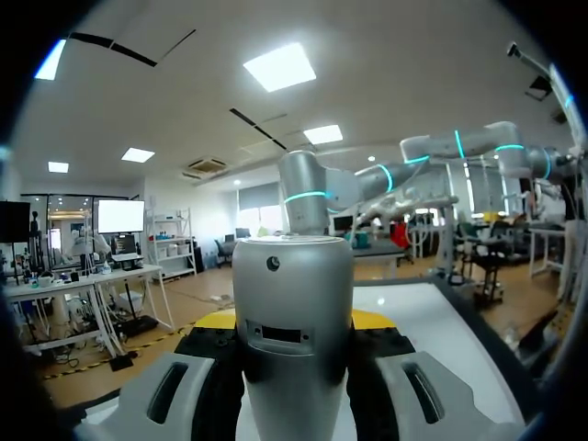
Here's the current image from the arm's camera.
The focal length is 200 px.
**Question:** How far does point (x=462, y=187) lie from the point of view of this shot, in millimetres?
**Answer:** 3918 millimetres

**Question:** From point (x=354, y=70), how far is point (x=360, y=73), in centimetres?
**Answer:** 9.3 centimetres

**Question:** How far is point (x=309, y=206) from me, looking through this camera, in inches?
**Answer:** 16.3 inches

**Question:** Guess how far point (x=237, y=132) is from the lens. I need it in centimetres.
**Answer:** 279.0 centimetres

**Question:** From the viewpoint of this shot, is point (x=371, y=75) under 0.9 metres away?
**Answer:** no

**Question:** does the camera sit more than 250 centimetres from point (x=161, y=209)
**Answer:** yes

